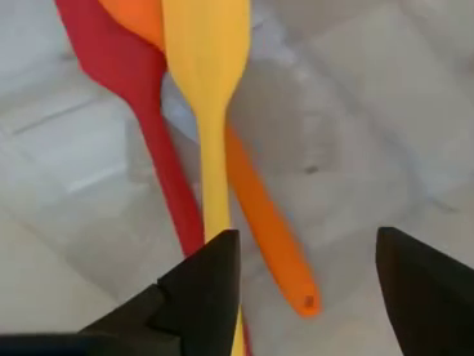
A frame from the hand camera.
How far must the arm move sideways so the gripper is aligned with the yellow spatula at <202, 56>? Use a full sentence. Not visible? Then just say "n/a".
The left/right displacement of the yellow spatula at <202, 56> relative to the tool tip is 33 mm left.
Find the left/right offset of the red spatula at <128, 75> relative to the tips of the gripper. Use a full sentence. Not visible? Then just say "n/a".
The side-to-side move that centers the gripper on the red spatula at <128, 75> is 67 mm left.
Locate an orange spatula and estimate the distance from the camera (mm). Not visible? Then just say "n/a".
<263, 230>, 189 mm
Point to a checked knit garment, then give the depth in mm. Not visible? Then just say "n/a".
n/a
